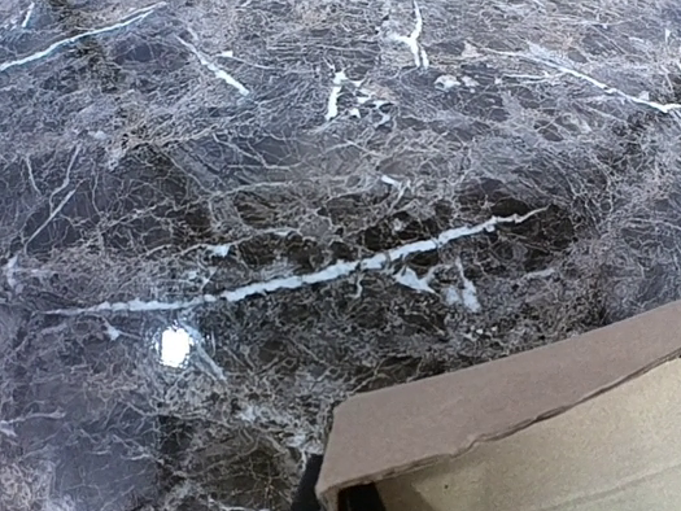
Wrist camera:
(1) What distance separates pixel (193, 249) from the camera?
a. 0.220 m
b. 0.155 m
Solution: a
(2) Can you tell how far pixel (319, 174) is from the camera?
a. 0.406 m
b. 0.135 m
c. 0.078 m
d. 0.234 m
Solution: d
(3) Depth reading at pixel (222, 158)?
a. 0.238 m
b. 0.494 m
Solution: a
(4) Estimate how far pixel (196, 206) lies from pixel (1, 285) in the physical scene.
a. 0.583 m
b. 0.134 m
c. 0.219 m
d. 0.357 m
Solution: b
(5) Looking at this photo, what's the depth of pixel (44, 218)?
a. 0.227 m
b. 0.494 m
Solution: a
